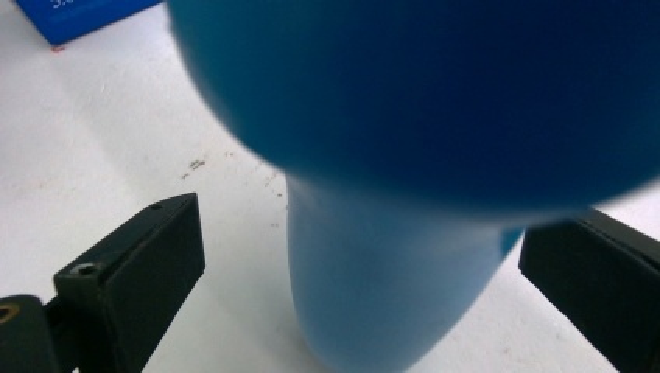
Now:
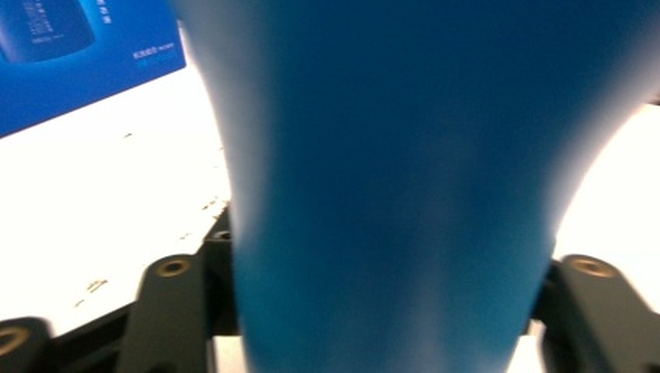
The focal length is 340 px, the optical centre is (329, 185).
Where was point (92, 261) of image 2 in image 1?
[194, 144]
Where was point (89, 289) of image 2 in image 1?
[192, 167]
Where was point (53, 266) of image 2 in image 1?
[167, 142]
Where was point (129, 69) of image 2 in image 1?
out of view
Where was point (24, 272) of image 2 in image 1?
[148, 143]
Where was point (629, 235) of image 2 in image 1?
out of view
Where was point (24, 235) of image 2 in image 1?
[146, 112]
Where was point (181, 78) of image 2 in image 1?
out of view
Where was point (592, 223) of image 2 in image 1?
out of view
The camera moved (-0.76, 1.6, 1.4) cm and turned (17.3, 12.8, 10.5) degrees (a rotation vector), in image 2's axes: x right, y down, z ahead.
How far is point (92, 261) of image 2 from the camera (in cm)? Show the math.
In image 1: (194, 144)
Lens distortion: small
With the camera's turn undone = (194, 144) rotated by (-17.3, -12.8, -10.5) degrees = (95, 286)
Disparity in y = 286 - 261 = 25 px
Pixels from centre = 286 - 185 = 101 px
Depth = (focal length * move down - pixels from centre * move ahead) / disparity = (340 * 1.6 - 101 * 1.4) / 25 = (544 - 141.4) / 25 = 402.6 / 25 = 16.1 cm
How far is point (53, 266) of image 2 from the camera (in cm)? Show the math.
In image 1: (167, 142)
Lens distortion: small
With the camera's turn undone = (167, 142) rotated by (-17.3, -12.8, -10.5) degrees = (59, 291)
Disparity in y = 291 - 266 = 25 px
Pixels from centre = 291 - 185 = 106 px
Depth = (focal length * move down - pixels from centre * move ahead) / disparity = (340 * 1.6 - 106 * 1.4) / 25 = (544 - 148.4) / 25 = 395.6 / 25 = 15.8 cm
